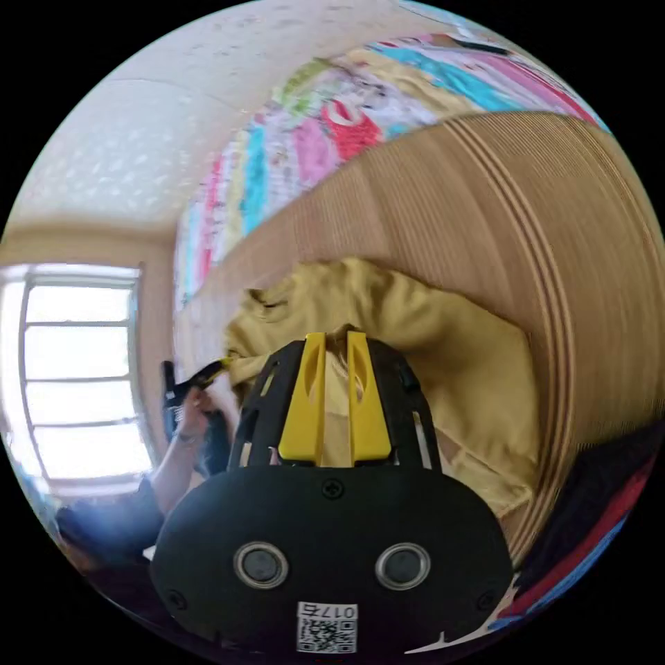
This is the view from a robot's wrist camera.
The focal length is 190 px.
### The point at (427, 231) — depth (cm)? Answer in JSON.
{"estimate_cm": 21.9}

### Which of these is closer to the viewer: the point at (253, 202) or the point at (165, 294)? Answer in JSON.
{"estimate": "point at (253, 202)"}

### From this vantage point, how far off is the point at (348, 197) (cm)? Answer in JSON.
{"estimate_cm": 28.8}

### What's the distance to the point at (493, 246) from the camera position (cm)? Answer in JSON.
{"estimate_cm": 17.0}

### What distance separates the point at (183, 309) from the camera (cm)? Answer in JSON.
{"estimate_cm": 88.6}

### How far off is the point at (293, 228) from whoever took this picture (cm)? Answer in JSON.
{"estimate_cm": 36.4}

